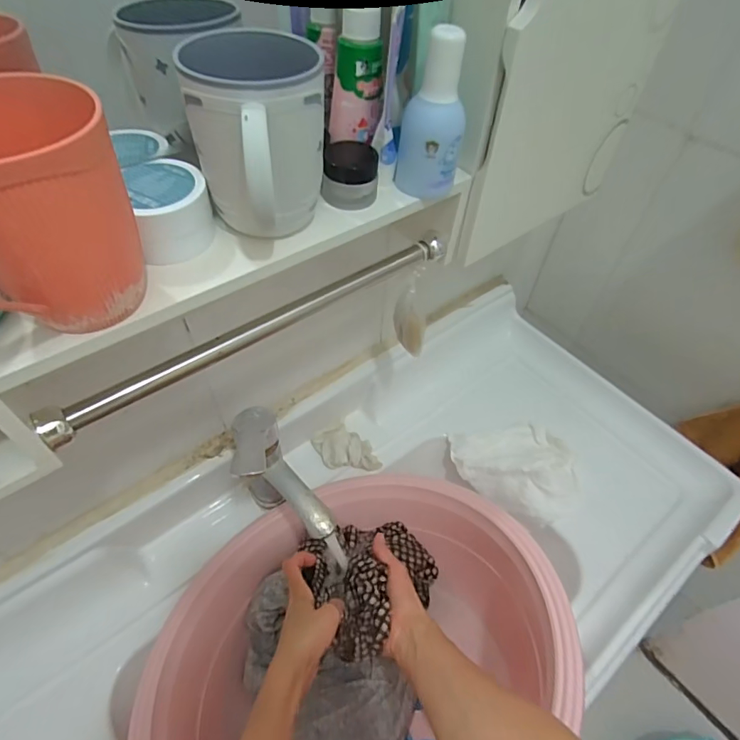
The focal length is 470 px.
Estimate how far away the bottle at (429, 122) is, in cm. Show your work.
Edge pixels: (455, 24), (416, 197)
Real span ~ 13.6 cm
Apparent span = sqrt((455 - 416)**2 + (197 - 24)**2) = 177 px
Depth = focal length * real span / apparent span = 470 * 13.6 / 177 = 36.1 cm
